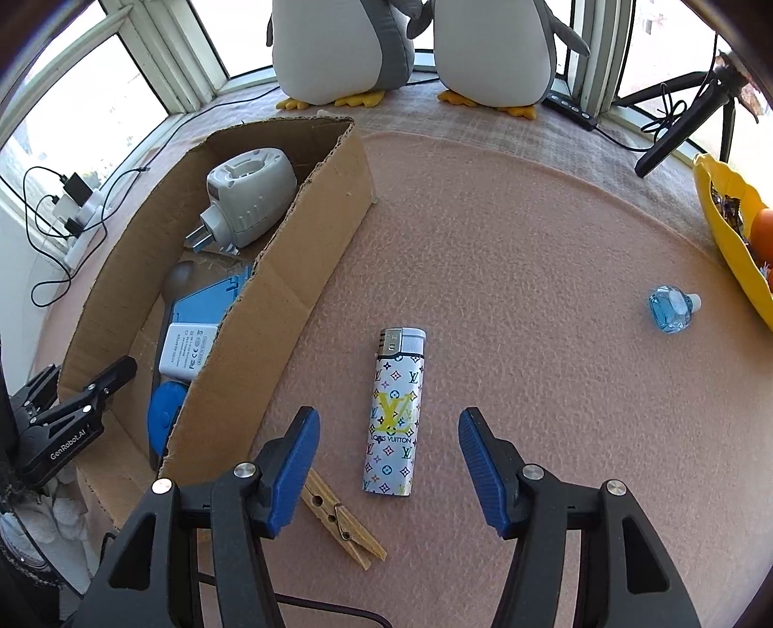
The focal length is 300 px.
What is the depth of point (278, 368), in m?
0.15
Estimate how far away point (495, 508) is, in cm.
6.7
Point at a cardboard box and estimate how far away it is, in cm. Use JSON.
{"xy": [216, 428], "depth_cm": 11.1}
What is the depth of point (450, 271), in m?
0.17
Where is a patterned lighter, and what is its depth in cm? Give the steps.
Location: (390, 456)
Edges: (371, 408), (418, 413)
Size in the image = sqrt((418 - 371)**2 + (413 - 408)**2) = 47 px
Actual size ~ 2.2 cm
Distance from the camera = focal length * actual size / size in the image = 300 * 2.2 / 47 = 14.0 cm
